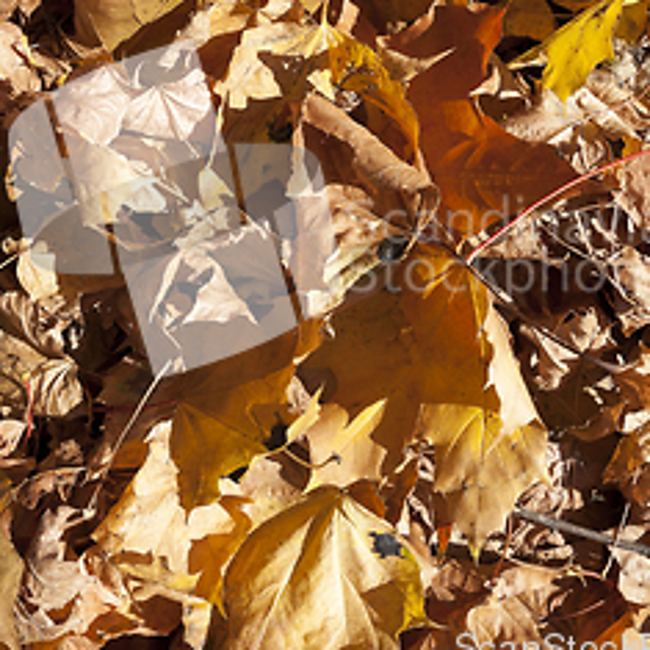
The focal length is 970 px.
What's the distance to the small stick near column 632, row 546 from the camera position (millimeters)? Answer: Looks like 556 mm.
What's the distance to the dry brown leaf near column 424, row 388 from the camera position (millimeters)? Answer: Looks like 471 mm.
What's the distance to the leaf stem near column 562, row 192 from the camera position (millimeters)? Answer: Looks like 456 mm.
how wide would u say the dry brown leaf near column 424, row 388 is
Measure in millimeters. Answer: Around 132 mm across.
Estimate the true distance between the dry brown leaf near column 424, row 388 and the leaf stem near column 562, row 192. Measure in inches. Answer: It's about 4.6 in.
